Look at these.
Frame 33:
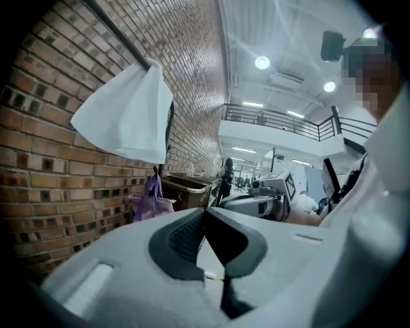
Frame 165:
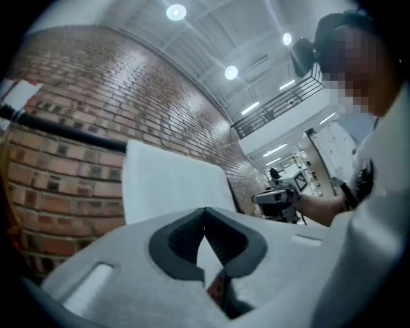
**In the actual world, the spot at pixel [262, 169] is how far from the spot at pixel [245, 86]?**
It comes to 4.24 m.

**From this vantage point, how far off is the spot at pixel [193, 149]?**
0.81 m from the camera.

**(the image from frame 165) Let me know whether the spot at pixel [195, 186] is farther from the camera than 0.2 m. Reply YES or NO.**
YES

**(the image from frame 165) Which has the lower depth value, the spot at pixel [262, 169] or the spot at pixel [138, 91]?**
It's the spot at pixel [138, 91].

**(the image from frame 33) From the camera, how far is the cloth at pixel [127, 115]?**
0.25 m, roughly.

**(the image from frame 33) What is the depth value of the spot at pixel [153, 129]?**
It's roughly 0.32 m from the lens.

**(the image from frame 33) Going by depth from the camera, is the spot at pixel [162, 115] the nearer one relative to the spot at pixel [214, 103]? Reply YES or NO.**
YES

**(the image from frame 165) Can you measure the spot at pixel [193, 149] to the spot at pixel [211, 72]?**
4.24 m or so.

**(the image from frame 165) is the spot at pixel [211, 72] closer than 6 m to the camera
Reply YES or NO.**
YES

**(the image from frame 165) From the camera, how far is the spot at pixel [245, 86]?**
Depth: 3.72 m.

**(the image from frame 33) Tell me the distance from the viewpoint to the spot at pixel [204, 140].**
I'd estimate 1.97 m.

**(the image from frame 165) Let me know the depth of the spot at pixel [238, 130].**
Maybe 3.66 m.

